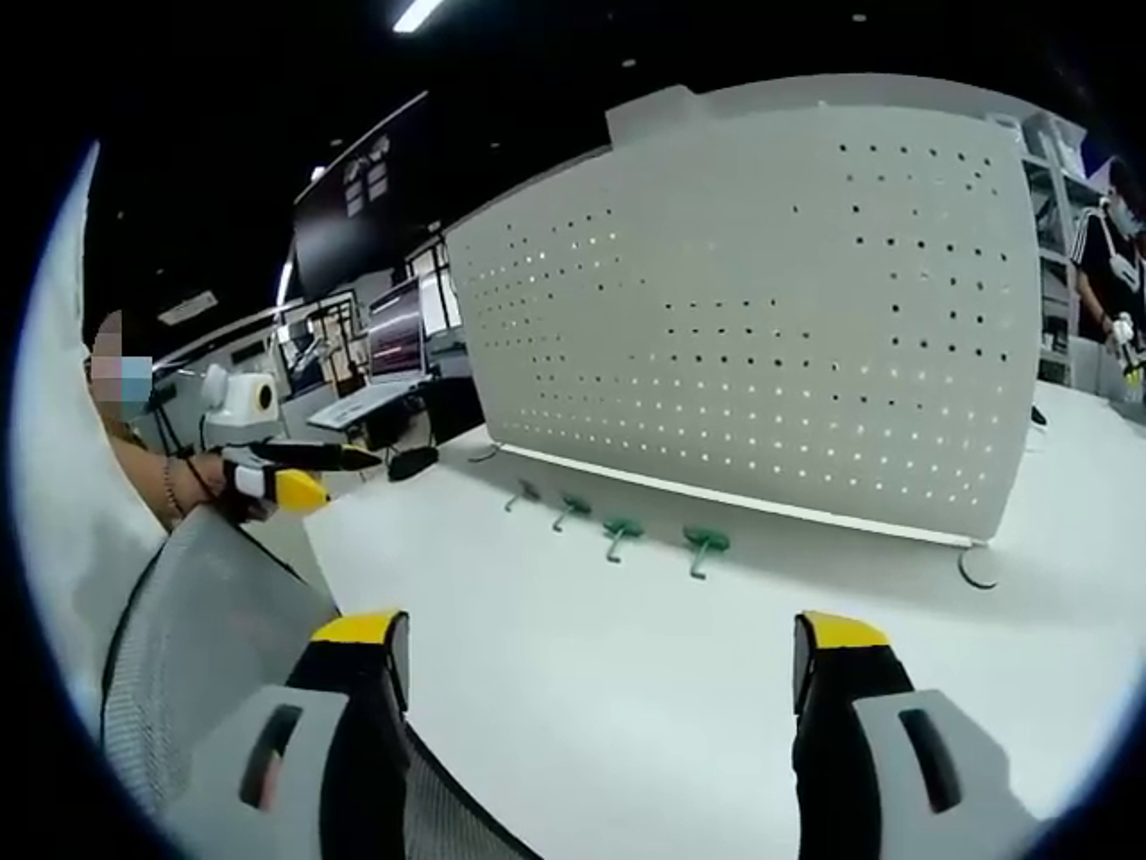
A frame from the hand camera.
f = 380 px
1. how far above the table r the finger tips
I'd estimate 0.128 m.
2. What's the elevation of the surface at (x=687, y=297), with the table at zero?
It's 0.211 m up.
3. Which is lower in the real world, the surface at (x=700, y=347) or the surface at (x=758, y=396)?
It's the surface at (x=758, y=396).
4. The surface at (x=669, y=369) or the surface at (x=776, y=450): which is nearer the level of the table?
It's the surface at (x=776, y=450).
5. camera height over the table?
It's 0.228 m up.
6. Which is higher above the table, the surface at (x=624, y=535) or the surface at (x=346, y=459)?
The surface at (x=346, y=459) is higher.
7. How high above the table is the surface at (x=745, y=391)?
It's 0.123 m up.
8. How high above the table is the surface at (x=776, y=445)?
It's 0.074 m up.
